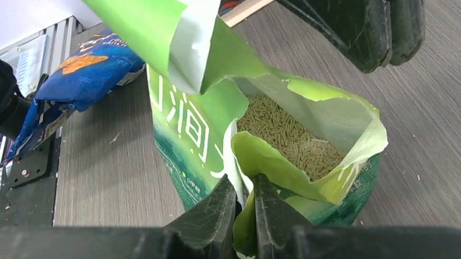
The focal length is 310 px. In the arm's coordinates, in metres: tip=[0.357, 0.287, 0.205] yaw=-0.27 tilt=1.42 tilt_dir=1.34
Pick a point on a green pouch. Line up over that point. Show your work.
Green pouch: pixel (232, 150)
Spot straight below the gripper: (245, 177)
Gap right in the image ≈ 0.002 m
Gap up in the image ≈ 0.000 m
Image right, in the arm's axes = (cos(yaw), sin(yaw)) = (cos(-0.27), sin(-0.27)) = (0.964, -0.267)
Image up, in the arm's axes = (-sin(yaw), cos(yaw)) = (0.267, 0.964)
Move = gap right × image right + gap up × image up = 0.002 × (0.964, -0.267) + 0.000 × (0.267, 0.964) = (0.002, -0.001) m
New position = tip + move = (0.357, 0.287) + (0.002, -0.001) = (0.359, 0.286) m
Length of the move = √(0.002² + (-0.001)²) = 0.002 m
Lined up before moving (within 0.02 m)? 0.002 < 0.02, so yes
